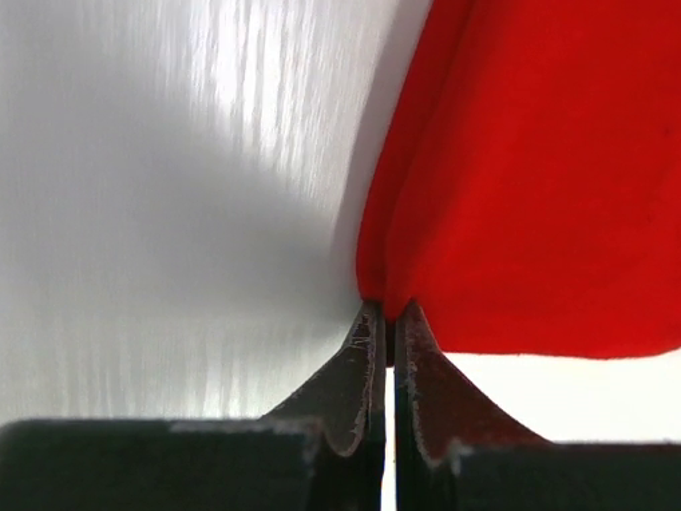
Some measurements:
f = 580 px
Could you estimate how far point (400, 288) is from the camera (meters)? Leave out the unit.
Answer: 0.14
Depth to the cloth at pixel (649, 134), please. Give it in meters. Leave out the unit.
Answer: 0.16
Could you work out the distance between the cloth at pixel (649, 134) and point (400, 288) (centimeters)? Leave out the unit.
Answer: 9
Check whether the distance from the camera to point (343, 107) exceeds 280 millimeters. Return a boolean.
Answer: False
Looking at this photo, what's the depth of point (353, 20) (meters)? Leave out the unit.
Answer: 0.11
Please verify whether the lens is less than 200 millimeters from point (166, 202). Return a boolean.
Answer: True
